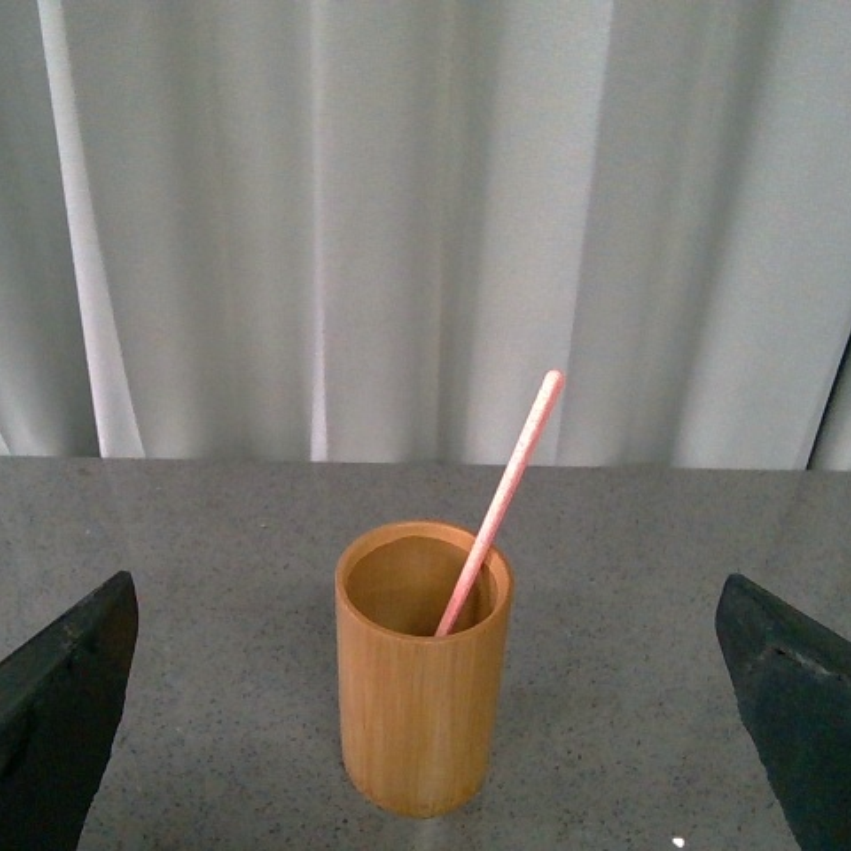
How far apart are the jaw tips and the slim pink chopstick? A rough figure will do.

about 23 cm

